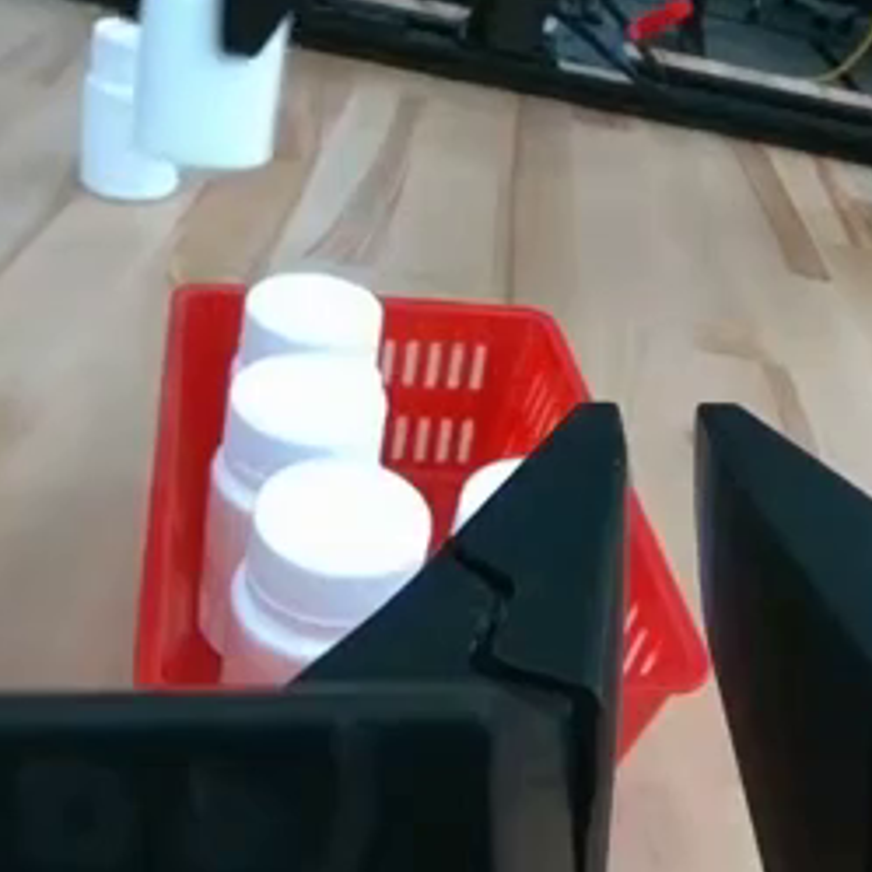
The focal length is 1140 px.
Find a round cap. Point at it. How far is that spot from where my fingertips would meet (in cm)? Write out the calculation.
Where the fingertips would meet: at (683, 468), depth ~ 10.9 cm
Round cap: at (313, 313), depth ~ 29.8 cm
Ahead = object depth - fingertip depth = 29.8 - 10.9 = 18.9 cm
Right of the fingertips ~ -7.8 cm
Down from the fingertips ~ -0.8 cm
Distance = sqrt(ahead**2 + right**2 + down**2) = sqrt(18.9**2 + (-7.8)**2 + (-0.8)**2) = 20.5 cm
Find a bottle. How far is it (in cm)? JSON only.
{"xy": [344, 520], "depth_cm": 23.0}
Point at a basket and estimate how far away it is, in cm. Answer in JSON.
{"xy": [478, 362], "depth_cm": 35.6}
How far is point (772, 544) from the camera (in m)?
0.08
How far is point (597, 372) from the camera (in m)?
0.45
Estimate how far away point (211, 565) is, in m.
0.26
